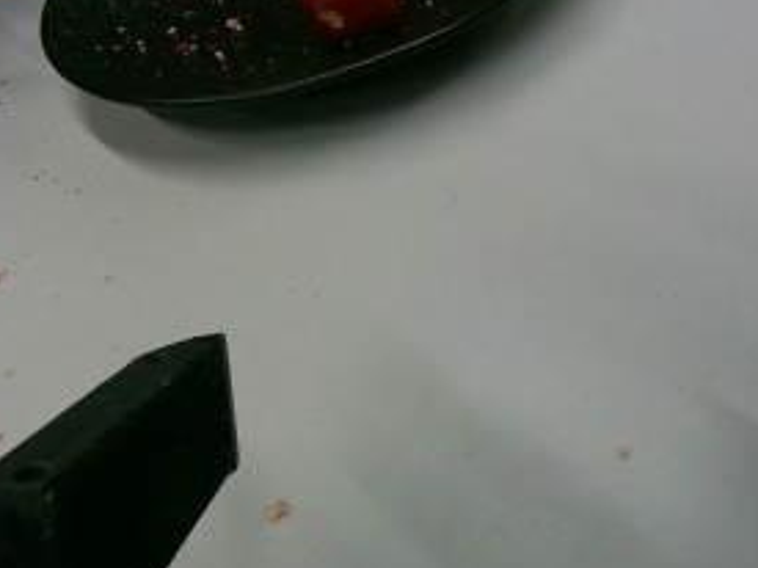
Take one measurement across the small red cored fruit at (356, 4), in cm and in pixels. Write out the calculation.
Actual size ≈ 3.0 cm
Edges: (299, 4), (401, 4)
Apparent size = 401 − 299 = 102 px
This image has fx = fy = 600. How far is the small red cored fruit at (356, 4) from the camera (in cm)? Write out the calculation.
Depth = focal length × actual size ÷ apparent size = 600 × 3.0 ÷ 102 = 17.6 cm
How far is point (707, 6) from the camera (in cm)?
18.5
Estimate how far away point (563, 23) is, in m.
0.195
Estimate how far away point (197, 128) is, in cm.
19.8
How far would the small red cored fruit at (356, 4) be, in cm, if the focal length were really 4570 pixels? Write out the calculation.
Depth = focal length × actual size ÷ apparent size = 4570 × 3.0 ÷ 102 = 134.4 cm
